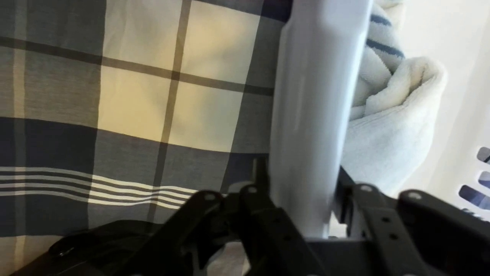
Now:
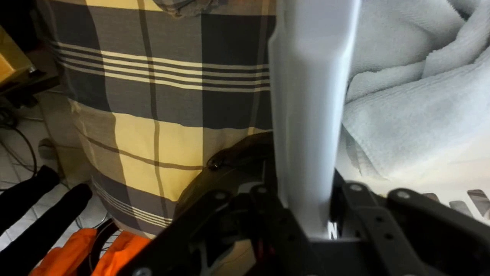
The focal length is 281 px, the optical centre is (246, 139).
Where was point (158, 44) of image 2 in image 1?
out of view
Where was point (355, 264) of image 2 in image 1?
on the gripper
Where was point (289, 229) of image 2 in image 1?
on the gripper
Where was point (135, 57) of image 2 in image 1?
out of view
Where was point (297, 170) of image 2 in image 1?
moved
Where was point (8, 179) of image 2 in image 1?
out of view
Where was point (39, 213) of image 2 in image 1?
out of view
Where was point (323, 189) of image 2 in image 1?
moved
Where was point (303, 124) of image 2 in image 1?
moved
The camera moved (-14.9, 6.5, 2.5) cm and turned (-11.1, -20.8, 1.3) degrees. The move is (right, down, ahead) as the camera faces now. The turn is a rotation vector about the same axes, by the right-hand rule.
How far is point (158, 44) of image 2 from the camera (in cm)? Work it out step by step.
Same point in image 1: out of view, so can't triangulate
Depth ~ 37.8 cm
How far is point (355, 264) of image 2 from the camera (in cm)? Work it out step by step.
Same point in image 1: it moves with the camera, so can't triangulate
Depth ~ 8.6 cm
